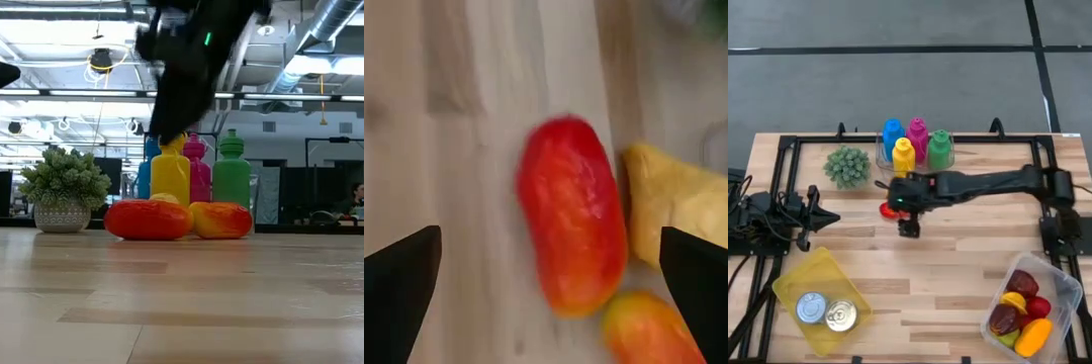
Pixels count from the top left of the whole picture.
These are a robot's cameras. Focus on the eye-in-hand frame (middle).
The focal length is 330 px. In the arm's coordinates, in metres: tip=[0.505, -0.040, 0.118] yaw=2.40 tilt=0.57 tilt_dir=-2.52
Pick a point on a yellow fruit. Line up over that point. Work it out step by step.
Yellow fruit: pixel (685, 212)
Where the gripper would land: (512, 245)
Offset right in the picture: about 0.091 m
Offset up in the picture: about 0.018 m
Picture right, in the arm's axes = (cos(yaw), sin(yaw)) = (cos(2.40), sin(2.40)) = (-0.737, 0.675)
Picture up, in the arm's axes = (-sin(yaw), cos(yaw)) = (-0.675, -0.737)
Move = offset right * picture right + offset up * picture up = 0.091 * (-0.737, 0.675) + 0.018 * (-0.675, -0.737) = (-0.079, 0.048) m
Target = tip + move = (0.505, -0.040) + (-0.079, 0.048) = (0.426, 0.008) m
Distance to move = sqrt((-0.079)^2 + 0.048^2) = 0.092 m
Lined up to begin with (within 0.02 m)? 0.092 >= 0.02, so no
